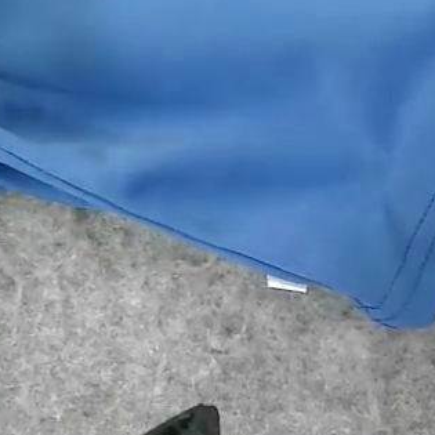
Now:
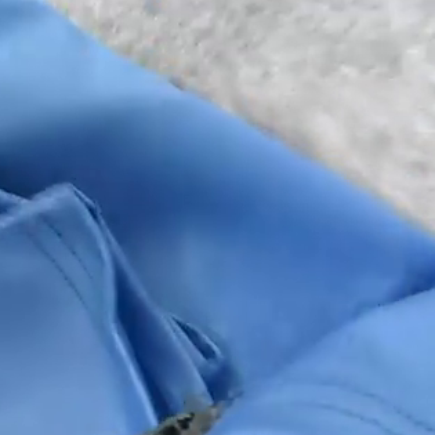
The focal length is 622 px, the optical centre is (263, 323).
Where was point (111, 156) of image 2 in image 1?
out of view
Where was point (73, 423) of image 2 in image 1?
out of view
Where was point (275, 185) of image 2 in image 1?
out of view
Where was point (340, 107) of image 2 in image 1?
out of view
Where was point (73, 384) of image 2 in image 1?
out of view
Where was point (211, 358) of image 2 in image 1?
out of view
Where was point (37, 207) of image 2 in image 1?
out of view
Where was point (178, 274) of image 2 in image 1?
out of view
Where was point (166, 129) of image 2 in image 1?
out of view
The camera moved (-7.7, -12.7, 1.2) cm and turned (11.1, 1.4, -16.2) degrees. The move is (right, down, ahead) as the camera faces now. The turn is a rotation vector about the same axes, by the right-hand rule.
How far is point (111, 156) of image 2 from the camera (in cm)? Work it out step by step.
In image 1: out of view, so can't triangulate
Depth by eye ~ 16.6 cm
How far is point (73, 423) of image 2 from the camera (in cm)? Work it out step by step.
In image 1: out of view, so can't triangulate
Depth by eye ~ 15.6 cm
